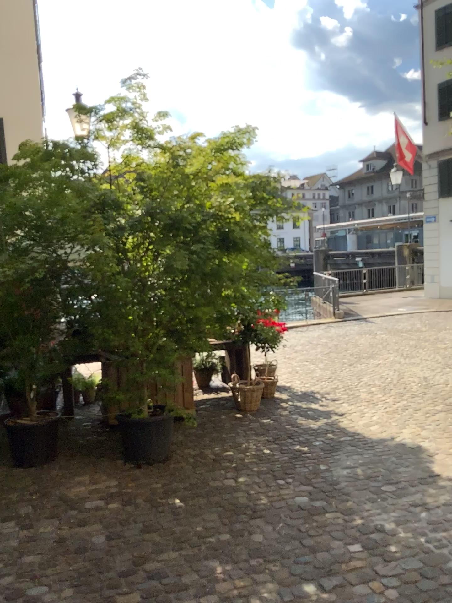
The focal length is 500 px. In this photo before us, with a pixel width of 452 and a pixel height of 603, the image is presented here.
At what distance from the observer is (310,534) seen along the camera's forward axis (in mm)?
2943

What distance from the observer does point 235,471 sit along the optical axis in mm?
3994

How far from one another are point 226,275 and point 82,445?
226 centimetres

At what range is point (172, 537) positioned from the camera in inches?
118

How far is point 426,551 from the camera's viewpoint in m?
2.71

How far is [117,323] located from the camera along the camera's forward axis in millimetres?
4125

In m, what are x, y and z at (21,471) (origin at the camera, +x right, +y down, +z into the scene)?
(-1.73, 1.44, 4.21)

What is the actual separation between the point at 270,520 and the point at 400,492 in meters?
0.97

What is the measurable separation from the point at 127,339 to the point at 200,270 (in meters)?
0.87

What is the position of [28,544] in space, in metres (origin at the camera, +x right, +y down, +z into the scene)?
(-1.17, 1.44, 2.96)

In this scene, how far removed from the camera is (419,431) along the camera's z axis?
15.6 feet

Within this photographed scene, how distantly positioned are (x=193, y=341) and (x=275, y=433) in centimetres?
133

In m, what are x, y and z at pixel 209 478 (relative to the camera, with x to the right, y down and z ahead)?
(-0.13, 1.38, 3.87)

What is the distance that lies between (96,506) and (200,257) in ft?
6.41

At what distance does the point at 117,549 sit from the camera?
2881mm

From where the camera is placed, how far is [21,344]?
422 cm

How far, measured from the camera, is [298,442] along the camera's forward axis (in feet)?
15.2
